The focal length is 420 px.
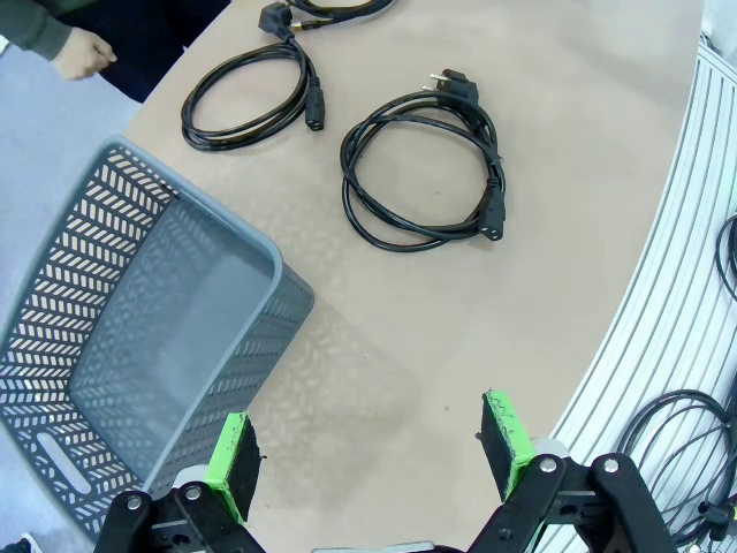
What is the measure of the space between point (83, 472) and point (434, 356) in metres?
0.360

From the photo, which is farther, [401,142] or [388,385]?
[401,142]

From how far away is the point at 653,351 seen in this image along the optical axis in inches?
18.24

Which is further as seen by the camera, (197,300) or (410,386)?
(197,300)

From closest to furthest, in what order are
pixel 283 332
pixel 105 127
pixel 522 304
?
pixel 283 332
pixel 522 304
pixel 105 127

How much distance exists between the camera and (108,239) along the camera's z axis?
14.20 inches

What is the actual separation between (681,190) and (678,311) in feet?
0.594

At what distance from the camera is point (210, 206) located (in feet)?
0.900

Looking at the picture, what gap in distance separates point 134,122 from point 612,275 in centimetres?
57.8

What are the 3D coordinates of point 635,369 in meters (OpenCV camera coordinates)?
(0.352, 0.115, 0.463)

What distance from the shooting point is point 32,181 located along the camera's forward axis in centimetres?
151.6

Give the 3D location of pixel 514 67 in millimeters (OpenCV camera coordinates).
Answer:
(161, -236, 398)

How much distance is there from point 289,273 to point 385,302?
116mm

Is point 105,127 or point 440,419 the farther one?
point 105,127

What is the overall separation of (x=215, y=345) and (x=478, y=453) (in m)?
0.266

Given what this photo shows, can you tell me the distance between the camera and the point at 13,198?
5.002 feet

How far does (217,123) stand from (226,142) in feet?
0.133

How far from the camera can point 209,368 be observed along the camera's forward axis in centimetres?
38.1

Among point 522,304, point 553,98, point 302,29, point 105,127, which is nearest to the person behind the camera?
point 522,304

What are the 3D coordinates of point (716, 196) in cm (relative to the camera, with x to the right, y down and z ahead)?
(54.8, -13.5, 47.9)

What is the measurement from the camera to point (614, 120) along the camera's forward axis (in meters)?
0.374

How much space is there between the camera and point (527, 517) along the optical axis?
7.1cm

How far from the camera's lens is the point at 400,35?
422mm
